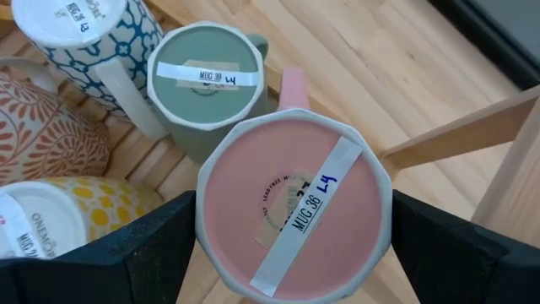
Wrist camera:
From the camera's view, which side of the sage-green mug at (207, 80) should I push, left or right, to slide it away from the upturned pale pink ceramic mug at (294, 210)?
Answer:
right
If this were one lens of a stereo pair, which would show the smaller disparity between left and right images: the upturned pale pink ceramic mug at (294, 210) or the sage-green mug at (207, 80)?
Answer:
the sage-green mug
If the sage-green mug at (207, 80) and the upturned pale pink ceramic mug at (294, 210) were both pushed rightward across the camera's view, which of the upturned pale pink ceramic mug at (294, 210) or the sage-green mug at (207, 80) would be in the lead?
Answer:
the upturned pale pink ceramic mug
